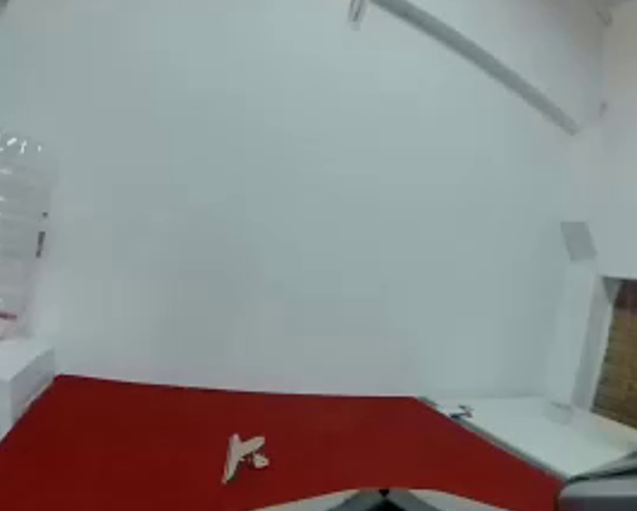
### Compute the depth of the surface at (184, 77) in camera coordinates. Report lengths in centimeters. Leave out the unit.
102.5

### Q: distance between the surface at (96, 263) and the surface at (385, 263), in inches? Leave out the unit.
35.1

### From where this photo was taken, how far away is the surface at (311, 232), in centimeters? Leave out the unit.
115.7

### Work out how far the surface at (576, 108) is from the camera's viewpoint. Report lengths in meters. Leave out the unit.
1.580

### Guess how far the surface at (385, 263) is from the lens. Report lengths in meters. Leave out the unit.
1.247

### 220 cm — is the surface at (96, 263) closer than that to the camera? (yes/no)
yes

